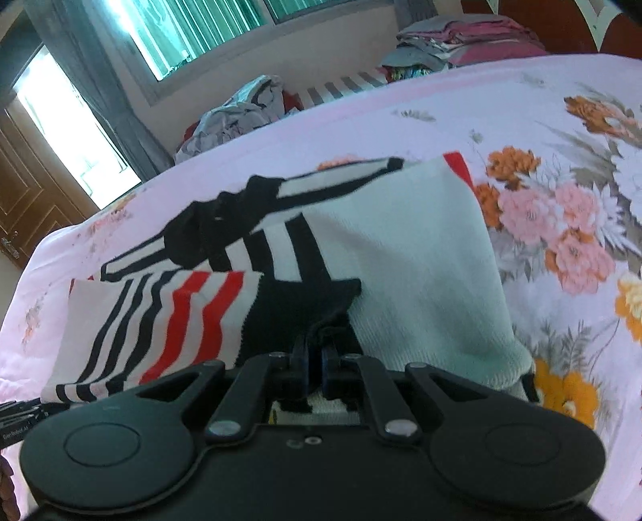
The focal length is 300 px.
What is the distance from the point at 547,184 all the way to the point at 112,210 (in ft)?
2.233

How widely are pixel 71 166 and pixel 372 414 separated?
4.126 meters

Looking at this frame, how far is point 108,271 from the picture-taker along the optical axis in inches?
12.96

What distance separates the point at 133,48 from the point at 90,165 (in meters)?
2.445

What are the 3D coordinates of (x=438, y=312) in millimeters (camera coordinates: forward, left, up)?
(154, -67, -22)

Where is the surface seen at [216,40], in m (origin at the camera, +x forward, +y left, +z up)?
(1.335, 0.618, 1.424)

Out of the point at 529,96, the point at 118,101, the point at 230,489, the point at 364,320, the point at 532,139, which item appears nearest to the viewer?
the point at 230,489

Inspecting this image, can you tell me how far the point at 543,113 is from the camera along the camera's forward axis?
0.787 feet

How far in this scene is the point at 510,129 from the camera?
24.2 cm

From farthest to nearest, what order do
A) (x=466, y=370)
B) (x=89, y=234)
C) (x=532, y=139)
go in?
(x=89, y=234)
(x=532, y=139)
(x=466, y=370)

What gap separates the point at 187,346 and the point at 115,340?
0.355 ft

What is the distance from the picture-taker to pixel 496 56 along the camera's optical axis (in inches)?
23.70

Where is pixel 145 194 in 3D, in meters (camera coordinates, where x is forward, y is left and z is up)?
(0.467, 0.312, 0.143)

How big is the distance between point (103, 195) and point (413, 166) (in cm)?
366.1

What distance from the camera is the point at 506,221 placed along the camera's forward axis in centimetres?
18.2

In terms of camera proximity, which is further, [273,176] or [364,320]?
[273,176]

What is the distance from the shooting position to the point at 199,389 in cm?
7.1

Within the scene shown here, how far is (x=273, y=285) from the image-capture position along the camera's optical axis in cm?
20.5

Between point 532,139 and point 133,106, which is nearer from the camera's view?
point 532,139

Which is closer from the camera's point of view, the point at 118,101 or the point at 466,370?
the point at 466,370

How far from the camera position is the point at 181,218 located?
1.084 ft

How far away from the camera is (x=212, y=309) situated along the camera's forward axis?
0.686ft

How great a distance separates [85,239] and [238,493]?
0.631 metres
